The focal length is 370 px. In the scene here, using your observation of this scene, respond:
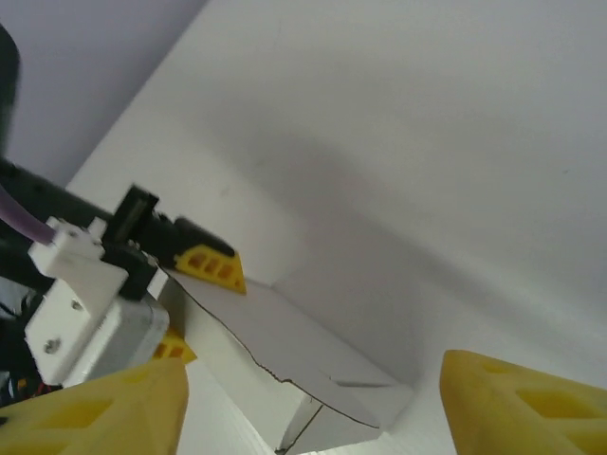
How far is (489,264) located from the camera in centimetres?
25.3

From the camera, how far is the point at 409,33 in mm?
370

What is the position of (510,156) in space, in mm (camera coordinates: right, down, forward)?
(152, -52, 273)

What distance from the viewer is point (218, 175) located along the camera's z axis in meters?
0.439

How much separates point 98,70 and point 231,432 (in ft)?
1.913

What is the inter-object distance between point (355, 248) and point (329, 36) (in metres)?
0.271

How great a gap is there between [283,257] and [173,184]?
22.1 cm

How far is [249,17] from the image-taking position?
543mm

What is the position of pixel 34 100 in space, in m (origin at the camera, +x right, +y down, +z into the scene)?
(-0.416, -0.196, 0.563)

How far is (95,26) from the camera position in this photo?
1.848 ft

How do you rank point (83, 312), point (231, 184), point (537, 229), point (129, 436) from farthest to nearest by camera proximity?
point (231, 184), point (537, 229), point (83, 312), point (129, 436)

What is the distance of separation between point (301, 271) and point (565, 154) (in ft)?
0.716

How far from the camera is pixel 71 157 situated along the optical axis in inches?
25.01

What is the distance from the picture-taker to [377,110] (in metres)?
0.353

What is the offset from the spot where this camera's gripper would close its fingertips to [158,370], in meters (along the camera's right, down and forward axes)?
(-0.034, -0.004, -0.011)

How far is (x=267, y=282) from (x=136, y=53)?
0.505m

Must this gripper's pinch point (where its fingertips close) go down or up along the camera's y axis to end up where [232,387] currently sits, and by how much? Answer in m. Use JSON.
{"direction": "down", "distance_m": 0.046}

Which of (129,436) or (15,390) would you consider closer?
(129,436)

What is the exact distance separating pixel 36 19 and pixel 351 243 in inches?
21.93

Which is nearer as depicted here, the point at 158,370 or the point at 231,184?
the point at 158,370

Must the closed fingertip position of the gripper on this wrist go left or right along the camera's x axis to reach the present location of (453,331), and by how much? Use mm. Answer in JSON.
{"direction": "right", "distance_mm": 99}

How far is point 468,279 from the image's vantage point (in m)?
0.256

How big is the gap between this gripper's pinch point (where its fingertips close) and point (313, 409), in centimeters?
8.9

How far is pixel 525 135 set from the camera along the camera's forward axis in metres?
0.272

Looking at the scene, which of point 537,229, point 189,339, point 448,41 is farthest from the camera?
point 448,41

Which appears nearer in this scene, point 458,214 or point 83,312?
point 83,312

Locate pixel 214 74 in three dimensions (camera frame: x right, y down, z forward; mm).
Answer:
(-131, -221, 532)
